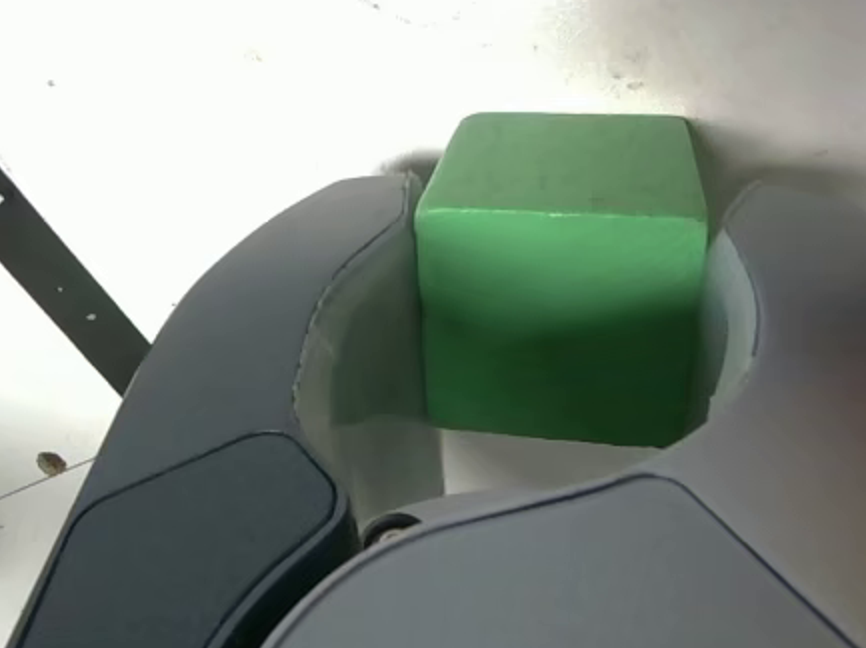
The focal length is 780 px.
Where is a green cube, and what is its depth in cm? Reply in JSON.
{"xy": [565, 277], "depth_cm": 10.4}
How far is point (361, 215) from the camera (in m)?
0.109
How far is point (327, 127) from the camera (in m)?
0.149
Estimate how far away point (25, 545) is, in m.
0.239
